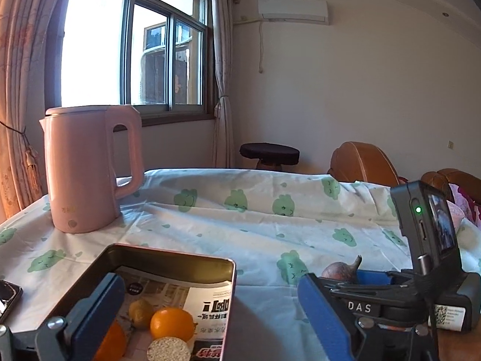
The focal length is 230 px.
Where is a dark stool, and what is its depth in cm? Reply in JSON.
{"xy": [272, 156], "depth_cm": 195.1}
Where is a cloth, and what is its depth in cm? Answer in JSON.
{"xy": [283, 225], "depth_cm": 37.6}
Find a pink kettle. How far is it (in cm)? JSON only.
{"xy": [84, 192], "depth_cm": 33.2}
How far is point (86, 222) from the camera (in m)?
0.344
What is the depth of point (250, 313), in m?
0.215
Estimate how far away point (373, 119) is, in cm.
179.8
